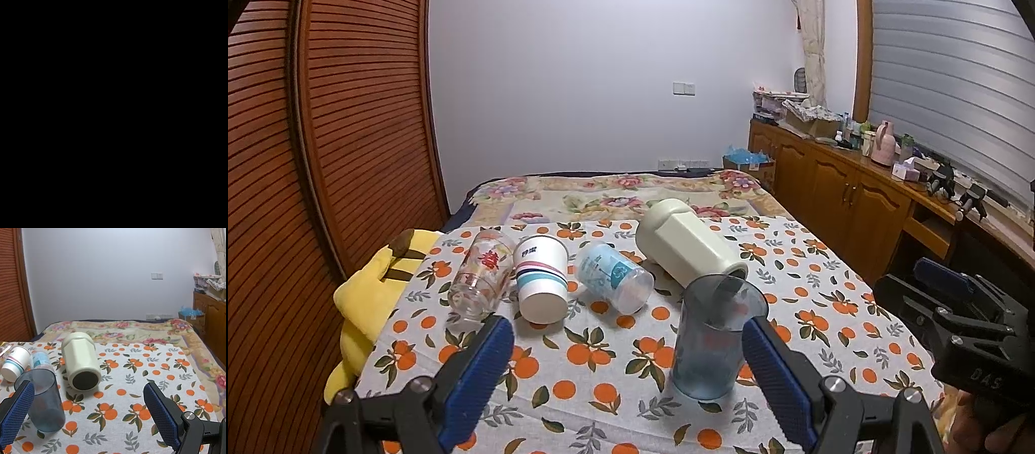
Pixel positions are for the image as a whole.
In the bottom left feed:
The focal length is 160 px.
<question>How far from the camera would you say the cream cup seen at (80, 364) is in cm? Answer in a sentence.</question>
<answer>It's roughly 29.5cm from the lens.</answer>
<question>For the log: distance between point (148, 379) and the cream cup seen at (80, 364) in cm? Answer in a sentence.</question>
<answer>It's about 16.6cm.</answer>
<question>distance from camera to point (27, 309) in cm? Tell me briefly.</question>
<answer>Close to 130.6cm.</answer>
